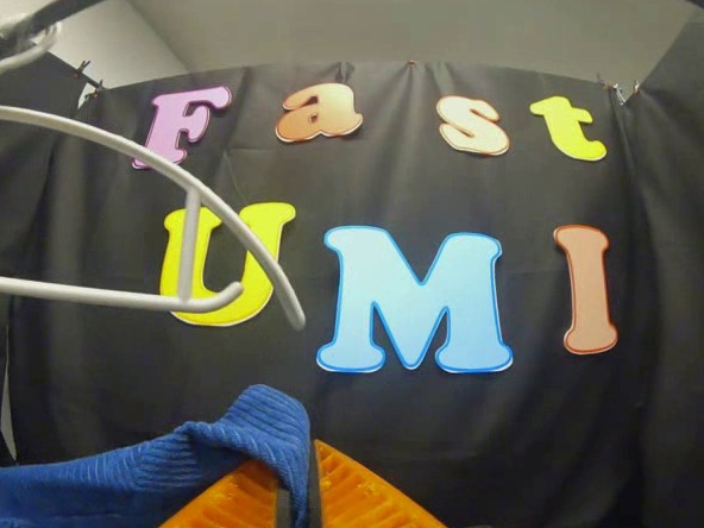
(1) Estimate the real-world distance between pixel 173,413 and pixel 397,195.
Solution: approx. 68.3 centimeters
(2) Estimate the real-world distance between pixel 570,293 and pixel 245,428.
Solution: approx. 72.9 centimeters
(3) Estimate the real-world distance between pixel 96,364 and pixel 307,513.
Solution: approx. 79.1 centimeters
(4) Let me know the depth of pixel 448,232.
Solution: approx. 75.3 centimeters
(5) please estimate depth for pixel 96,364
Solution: approx. 65.6 centimeters
